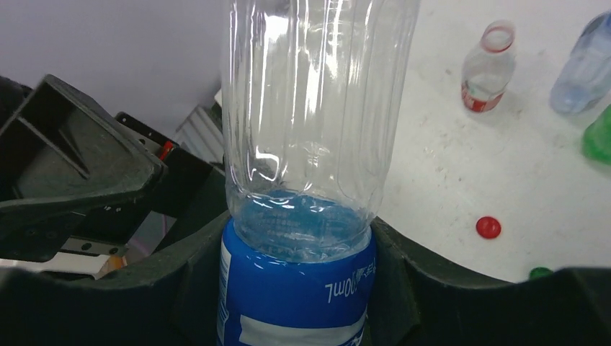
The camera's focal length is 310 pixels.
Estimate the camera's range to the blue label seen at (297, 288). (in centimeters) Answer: Looks like 6.4 centimeters.
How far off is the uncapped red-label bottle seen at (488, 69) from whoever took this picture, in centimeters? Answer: The depth is 37.6 centimeters.
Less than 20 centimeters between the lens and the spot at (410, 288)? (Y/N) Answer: Y
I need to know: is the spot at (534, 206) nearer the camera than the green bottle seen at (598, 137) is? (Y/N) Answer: N
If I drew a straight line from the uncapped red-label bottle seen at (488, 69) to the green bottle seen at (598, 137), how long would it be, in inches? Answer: I get 6.1 inches.
